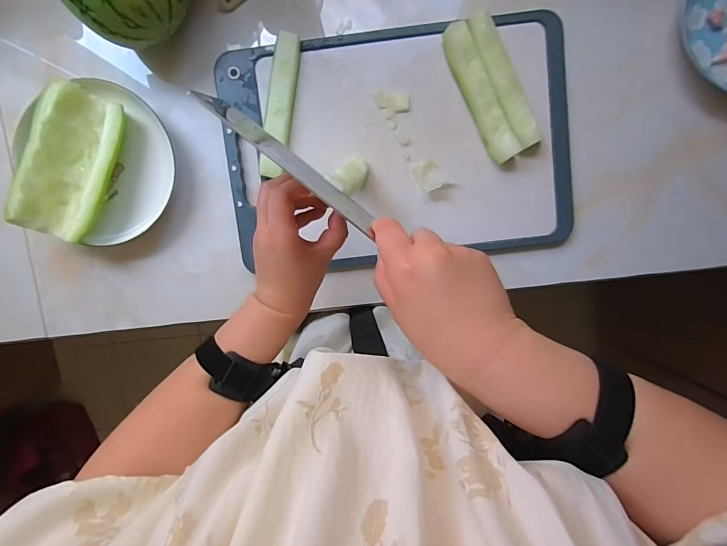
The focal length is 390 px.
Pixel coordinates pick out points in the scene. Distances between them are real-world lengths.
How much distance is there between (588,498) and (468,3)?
0.526 meters

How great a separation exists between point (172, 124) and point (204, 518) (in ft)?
1.508

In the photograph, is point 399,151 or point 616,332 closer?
point 399,151

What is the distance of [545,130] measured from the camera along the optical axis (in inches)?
19.39

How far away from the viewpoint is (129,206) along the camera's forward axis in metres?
0.515

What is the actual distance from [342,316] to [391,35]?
0.358 metres

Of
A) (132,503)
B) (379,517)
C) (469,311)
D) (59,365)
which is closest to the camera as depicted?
(379,517)

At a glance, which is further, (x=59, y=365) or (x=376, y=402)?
(x=59, y=365)

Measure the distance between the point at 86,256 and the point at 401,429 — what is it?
0.500 m

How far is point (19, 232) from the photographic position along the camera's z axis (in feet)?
1.706

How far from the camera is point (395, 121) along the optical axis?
19.47 inches

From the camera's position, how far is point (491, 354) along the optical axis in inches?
9.44

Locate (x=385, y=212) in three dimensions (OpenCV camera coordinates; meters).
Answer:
(0.028, -0.078, 0.508)

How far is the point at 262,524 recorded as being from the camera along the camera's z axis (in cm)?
17.0

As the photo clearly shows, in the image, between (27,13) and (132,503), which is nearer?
(132,503)

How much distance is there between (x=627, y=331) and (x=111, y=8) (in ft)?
4.263

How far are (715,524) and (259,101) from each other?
0.550m

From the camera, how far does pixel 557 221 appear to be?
508 mm

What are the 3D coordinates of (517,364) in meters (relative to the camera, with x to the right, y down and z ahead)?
(0.092, 0.055, 0.236)

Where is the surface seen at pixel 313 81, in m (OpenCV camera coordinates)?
(-0.062, -0.238, 0.489)

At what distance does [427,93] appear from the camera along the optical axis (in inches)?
19.20

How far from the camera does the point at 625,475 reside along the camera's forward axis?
0.746ft

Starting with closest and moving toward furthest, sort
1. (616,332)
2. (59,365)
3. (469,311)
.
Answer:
(469,311) → (616,332) → (59,365)
